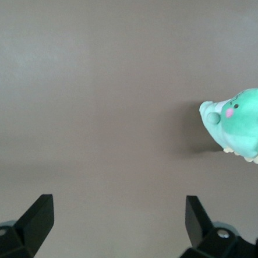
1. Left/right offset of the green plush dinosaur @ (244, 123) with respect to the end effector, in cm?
right: 19.8
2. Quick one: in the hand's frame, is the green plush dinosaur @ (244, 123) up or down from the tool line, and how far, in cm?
up: 2.7
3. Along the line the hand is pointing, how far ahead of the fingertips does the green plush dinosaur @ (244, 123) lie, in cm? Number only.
22.2
